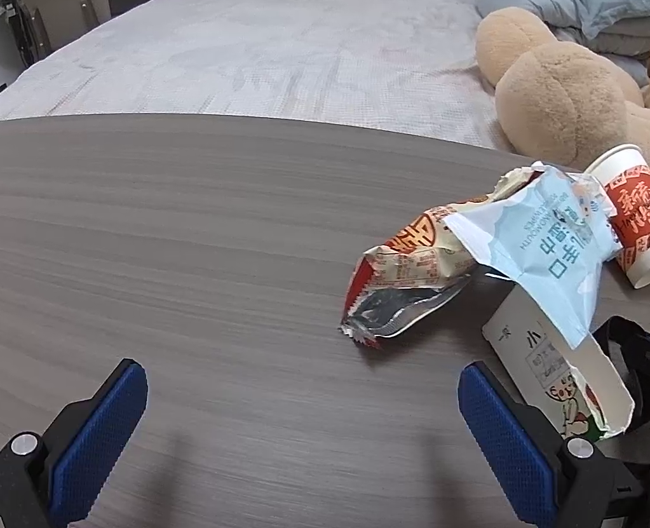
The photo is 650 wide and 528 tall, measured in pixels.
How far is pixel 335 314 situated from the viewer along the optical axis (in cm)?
18.8

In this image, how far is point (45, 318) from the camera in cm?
17.0

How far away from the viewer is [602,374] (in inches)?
5.14

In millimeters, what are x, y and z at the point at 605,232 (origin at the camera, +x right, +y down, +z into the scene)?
(147, -15, 165)

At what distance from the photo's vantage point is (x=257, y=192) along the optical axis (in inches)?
9.61

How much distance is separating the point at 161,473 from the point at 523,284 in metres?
0.160

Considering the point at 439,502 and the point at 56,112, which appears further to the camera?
the point at 56,112

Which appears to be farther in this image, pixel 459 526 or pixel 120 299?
pixel 120 299

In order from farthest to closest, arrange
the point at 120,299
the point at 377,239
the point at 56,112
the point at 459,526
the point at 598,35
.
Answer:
the point at 598,35
the point at 56,112
the point at 377,239
the point at 120,299
the point at 459,526

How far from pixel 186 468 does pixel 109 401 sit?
69 mm

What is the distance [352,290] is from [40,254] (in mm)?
193

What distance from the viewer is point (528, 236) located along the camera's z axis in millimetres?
143

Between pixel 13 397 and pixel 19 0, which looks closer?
pixel 13 397

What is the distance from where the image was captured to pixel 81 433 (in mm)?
70

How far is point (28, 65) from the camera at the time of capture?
1127 millimetres

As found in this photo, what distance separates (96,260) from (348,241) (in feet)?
0.485

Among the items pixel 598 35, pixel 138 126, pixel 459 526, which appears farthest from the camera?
pixel 598 35

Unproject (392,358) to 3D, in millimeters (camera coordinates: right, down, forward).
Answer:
(31, 44, 175)

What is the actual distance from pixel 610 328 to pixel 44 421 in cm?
29.6

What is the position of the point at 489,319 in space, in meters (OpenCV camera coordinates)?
(0.087, 0.030, 0.191)

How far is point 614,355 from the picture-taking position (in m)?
0.177

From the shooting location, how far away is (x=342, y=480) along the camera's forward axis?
137mm

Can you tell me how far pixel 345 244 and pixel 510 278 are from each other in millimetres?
101
